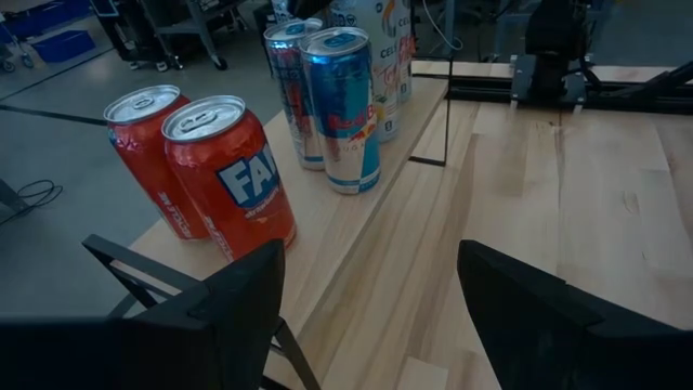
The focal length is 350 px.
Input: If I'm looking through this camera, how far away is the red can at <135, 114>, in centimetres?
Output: 23.7
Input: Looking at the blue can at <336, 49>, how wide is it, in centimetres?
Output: 4.5
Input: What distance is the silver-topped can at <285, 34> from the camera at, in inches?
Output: 11.3
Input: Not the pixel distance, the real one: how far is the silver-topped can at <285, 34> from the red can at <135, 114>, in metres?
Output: 0.132
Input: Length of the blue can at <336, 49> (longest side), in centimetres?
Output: 13.8
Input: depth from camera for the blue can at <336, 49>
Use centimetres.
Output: 24.5
